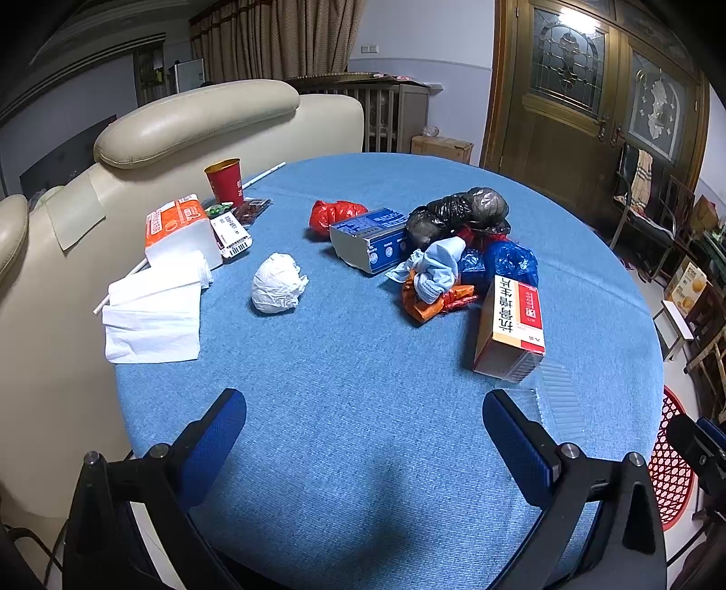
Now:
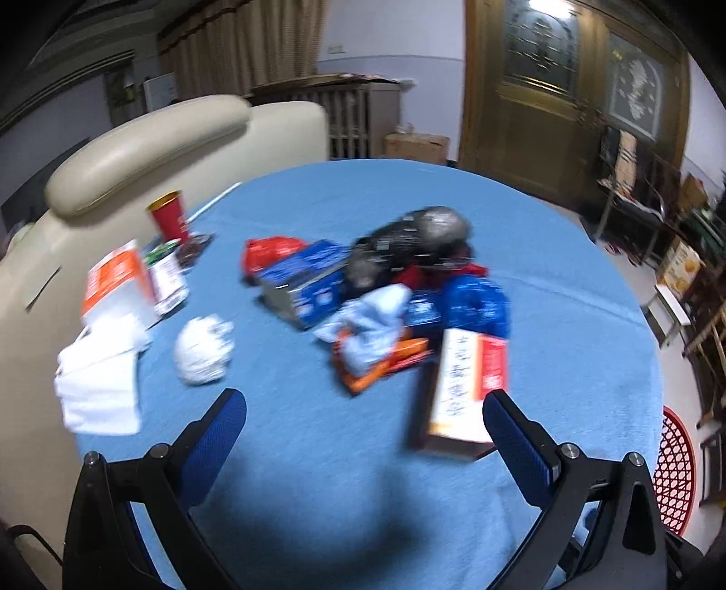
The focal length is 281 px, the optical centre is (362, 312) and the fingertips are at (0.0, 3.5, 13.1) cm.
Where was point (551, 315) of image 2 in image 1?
[568, 289]
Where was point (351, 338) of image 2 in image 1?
[419, 276]
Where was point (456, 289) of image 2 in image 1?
[500, 249]
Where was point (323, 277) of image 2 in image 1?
[388, 233]
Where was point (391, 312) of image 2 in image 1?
[453, 256]
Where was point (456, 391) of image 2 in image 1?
[505, 314]
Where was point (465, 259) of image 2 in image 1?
[505, 229]
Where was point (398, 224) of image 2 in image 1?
[450, 198]
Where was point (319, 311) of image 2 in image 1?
[383, 262]
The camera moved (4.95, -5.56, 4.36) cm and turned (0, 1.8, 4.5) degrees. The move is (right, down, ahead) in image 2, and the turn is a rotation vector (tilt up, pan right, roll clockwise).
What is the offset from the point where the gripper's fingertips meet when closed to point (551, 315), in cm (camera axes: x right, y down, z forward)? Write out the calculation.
Same point in image 1: (568, 289)
Lens distortion: too large to triangulate
Estimated depth ≈ 26.4 cm
Right of the camera ≈ 21.3 cm
Down from the camera ≈ 0.3 cm
Offset = (right, down, depth) − fingertips = (21.3, 0.3, 26.4) − (0.0, 3.5, 13.1) = (21.3, -3.2, 13.3) cm
Between the fingers? no
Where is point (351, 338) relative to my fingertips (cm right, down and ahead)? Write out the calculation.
Same point in image 1: (419, 276)
Lens distortion: small
Corrected for the turn = (419, 276) rotated by (0, -1.8, -4.5) degrees = (407, 272)
Shift in y = 272 − 338 = -66 px
Pixels from centre = 272 − 312 = -40 px
Depth = (focal length × move down − pixels from centre × move ahead) / shift = (281 × (-5.56) − (-40) × 4.36) / (-66) = (-1562.36 − (-174.4)) / (-66) = -1387.96 / (-66) = 21.0 cm
Right of the camera = (x − centre x) × depth / focal length = (351 − 362) × 21.0 / 281 = -0.8 cm
Down from the camera = (y − centre y) × depth / focal length = (338 − 312) × 21.0 / 281 = 1.9 cm
Offset = (right, down, depth) − fingertips = (-0.8, 1.9, 21.0) − (0.0, 3.5, 13.1) = (-0.8, -1.6, 7.9) cm
Between the fingers? no
